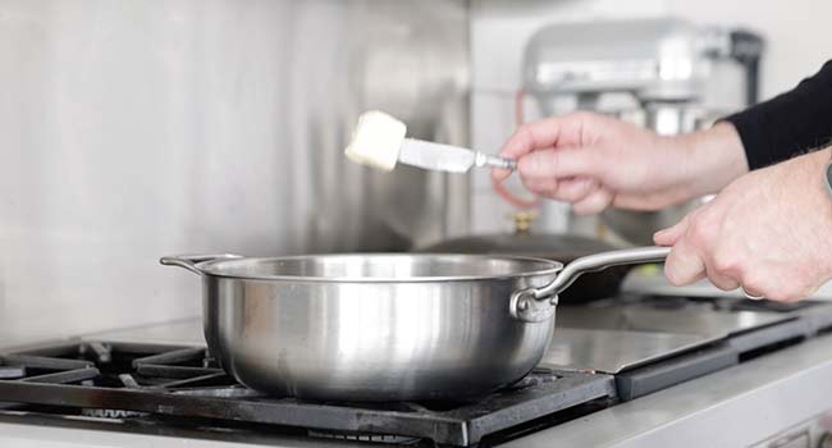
Find the real distance, not the image one, between the pat of butter at 376,140 and the stainless steel saucepan at 384,320.

0.23 m

How wide must the gripper open to fit around the pat of butter?

0.04 m

How far off is the stainless steel saucepan from whoever took this picture?

1.28 m

